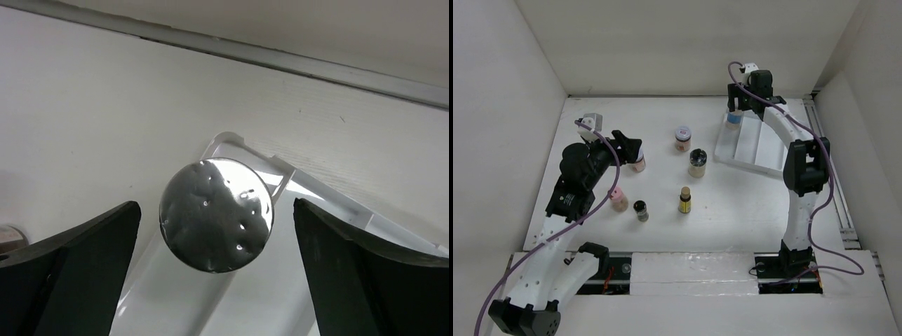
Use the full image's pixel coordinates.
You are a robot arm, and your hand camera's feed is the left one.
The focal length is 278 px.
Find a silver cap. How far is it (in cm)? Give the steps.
Position in the image: (216, 213)
Endpoints: (216, 157), (216, 272)
Apparent size = 272 - 157 = 115 px
Actual size ≈ 5.6 cm
Distance from the camera = focal length · actual size / apparent size = 278 · 5.6 / 115 = 13.5 cm
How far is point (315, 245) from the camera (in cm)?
11.4
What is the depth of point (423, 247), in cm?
24.9
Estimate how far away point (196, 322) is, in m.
0.27
